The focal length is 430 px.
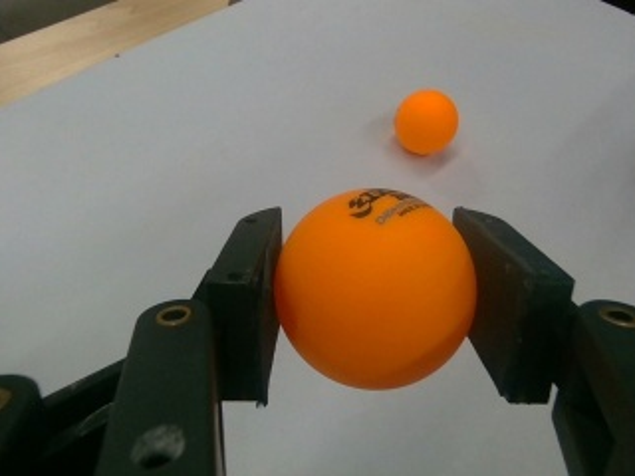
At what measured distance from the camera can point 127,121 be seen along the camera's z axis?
0.288 m

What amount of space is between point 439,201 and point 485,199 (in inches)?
1.20

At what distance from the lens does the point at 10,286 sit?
0.724 feet

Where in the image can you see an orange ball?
[376,290]

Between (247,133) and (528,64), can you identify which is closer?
(247,133)

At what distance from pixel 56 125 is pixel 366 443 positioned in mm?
270

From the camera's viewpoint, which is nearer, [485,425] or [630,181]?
[485,425]

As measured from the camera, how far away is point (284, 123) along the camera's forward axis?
0.969 feet

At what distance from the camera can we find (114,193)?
0.256 m

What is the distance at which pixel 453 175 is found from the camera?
0.279 meters

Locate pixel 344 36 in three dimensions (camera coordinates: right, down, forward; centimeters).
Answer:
(2.2, -16.8, 35.7)

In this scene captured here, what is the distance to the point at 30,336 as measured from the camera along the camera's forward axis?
0.207 m

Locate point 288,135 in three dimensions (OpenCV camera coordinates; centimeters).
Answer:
(-1.9, -6.8, 28.9)

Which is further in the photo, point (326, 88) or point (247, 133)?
point (326, 88)

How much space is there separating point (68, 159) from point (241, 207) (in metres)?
0.115

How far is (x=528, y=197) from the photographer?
27.4cm

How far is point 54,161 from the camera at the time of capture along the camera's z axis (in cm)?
26.7

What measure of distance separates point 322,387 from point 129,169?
0.575 ft
